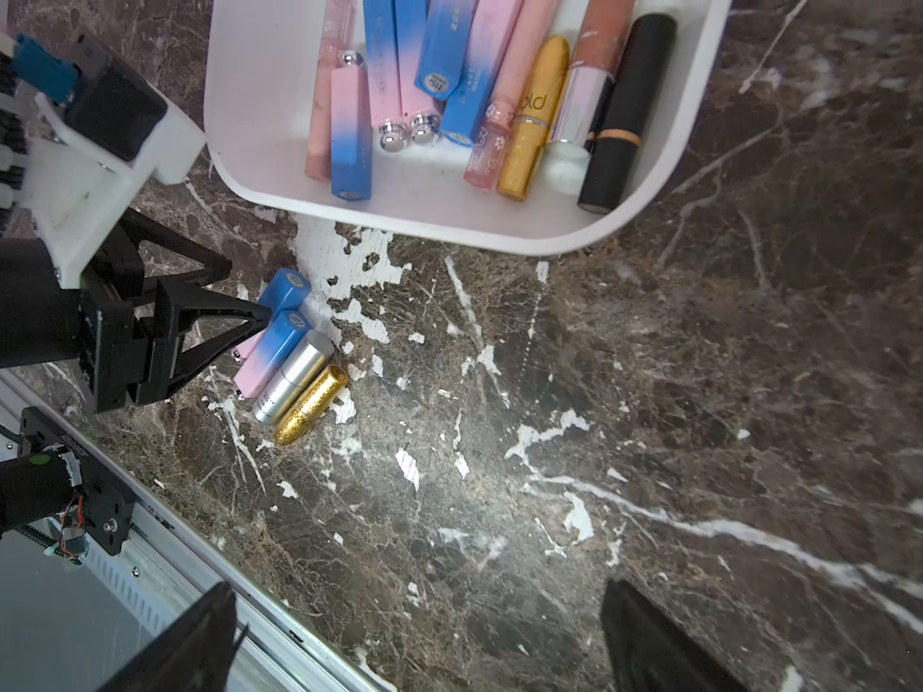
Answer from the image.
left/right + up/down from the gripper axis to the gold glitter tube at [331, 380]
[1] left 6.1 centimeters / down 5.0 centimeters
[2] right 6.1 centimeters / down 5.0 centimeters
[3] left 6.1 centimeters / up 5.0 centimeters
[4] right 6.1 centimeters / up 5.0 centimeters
1
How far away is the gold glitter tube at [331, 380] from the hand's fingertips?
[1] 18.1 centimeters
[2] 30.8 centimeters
1
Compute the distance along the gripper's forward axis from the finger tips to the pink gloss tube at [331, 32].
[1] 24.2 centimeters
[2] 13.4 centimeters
1
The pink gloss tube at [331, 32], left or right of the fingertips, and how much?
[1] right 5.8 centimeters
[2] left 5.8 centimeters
2
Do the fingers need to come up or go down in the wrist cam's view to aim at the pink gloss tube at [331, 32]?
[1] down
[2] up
2
